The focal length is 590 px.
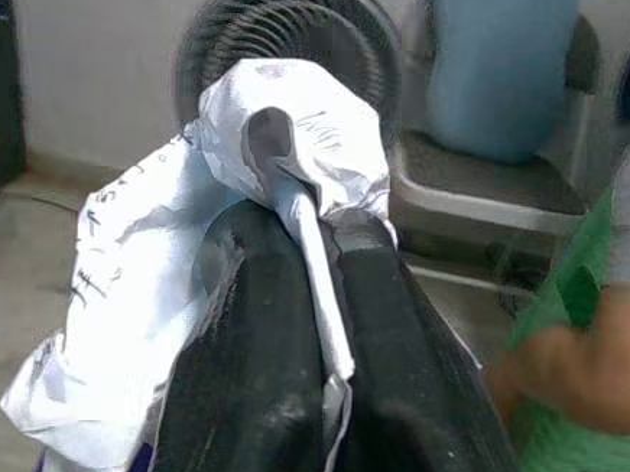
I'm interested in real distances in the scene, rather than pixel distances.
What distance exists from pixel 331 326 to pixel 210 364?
0.014 meters

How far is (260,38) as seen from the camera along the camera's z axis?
617 millimetres

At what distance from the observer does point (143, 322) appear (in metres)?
0.104

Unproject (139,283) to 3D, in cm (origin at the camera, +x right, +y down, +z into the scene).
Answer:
(-3.2, 0.9, 10.7)

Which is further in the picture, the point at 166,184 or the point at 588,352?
the point at 588,352

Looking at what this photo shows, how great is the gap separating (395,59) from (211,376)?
1.985 feet

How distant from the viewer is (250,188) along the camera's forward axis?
93 millimetres

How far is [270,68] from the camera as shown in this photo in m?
0.095

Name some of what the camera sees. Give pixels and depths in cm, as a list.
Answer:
- crumpled white paper [175, 285]: 11.0 cm

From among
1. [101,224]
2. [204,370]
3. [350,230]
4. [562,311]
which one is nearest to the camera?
[204,370]

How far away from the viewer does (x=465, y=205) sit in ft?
3.633

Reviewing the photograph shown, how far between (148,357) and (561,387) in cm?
76.7

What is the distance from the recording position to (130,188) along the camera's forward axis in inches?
4.39

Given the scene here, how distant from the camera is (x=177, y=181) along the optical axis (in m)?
0.112

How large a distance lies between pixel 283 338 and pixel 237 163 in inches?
1.49

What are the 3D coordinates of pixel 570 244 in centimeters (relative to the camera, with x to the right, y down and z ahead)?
(44.7, 1.4, 108.8)

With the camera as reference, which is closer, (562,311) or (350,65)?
(350,65)

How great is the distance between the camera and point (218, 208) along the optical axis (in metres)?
0.112
